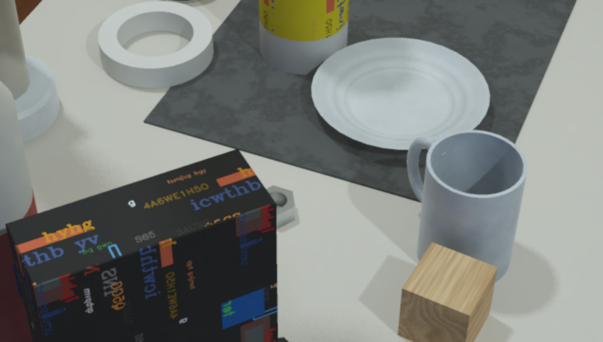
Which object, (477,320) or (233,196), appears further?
(477,320)

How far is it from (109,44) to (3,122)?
420 millimetres

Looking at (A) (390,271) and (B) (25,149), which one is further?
(B) (25,149)

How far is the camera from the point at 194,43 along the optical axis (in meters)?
1.144

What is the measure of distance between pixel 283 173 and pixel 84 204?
344mm

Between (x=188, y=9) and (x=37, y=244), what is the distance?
532mm

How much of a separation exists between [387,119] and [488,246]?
0.715 feet

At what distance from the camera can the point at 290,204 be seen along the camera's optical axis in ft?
3.257

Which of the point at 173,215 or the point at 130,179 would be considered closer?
the point at 173,215

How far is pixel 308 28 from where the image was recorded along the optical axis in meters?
1.111

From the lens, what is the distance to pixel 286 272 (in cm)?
95.8

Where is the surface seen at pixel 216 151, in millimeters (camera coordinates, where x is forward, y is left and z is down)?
(1067, 78, -18)

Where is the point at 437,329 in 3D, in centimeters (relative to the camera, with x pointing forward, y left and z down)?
(88.2, -10.3, 12.0)

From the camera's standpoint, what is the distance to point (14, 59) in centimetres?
104.2

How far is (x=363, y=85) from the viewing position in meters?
1.129

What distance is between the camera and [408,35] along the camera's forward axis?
1197 millimetres

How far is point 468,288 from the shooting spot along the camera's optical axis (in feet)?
2.864
